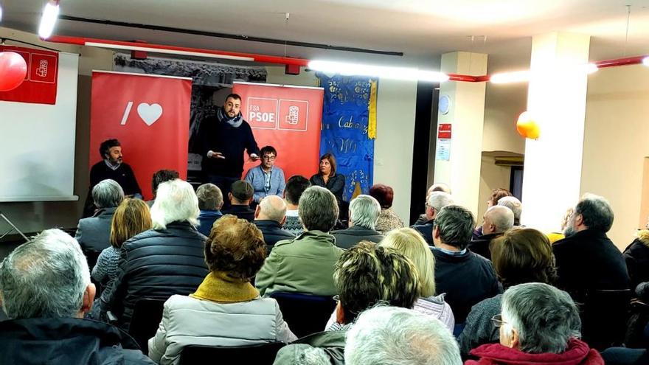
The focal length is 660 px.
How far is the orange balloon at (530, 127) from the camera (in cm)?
730.1
